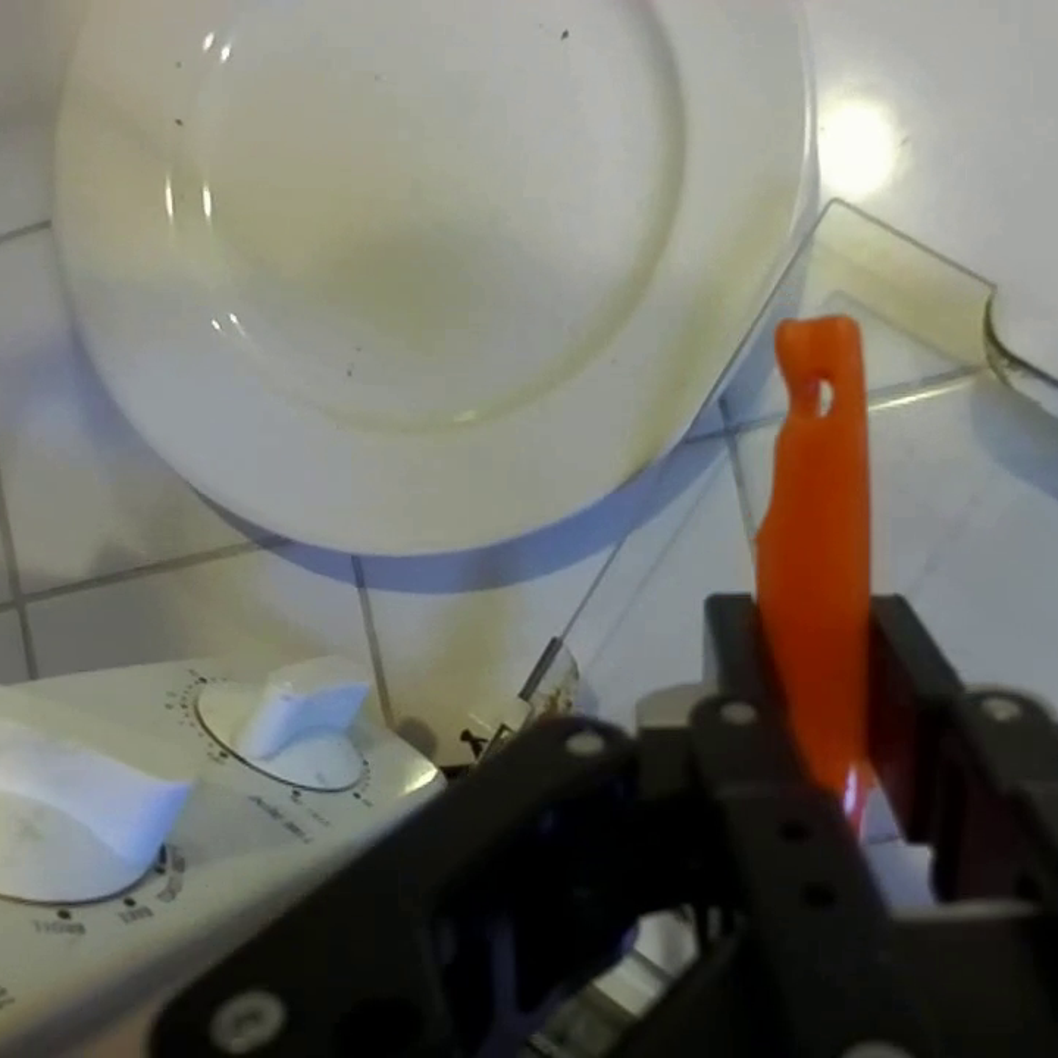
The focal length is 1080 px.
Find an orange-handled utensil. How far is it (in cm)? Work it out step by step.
Pixel: (820, 487)
Endpoints: (755, 573), (868, 571)
Size in the image = √((868 - 755)² + (573 - 571)²) = 113 px
Actual size ≈ 1.7 cm
Depth = focal length × actual size / size in the image = 1080 × 1.7 / 113 = 16.2 cm
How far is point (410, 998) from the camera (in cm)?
8.7
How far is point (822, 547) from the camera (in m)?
0.158
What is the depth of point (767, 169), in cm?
26.2
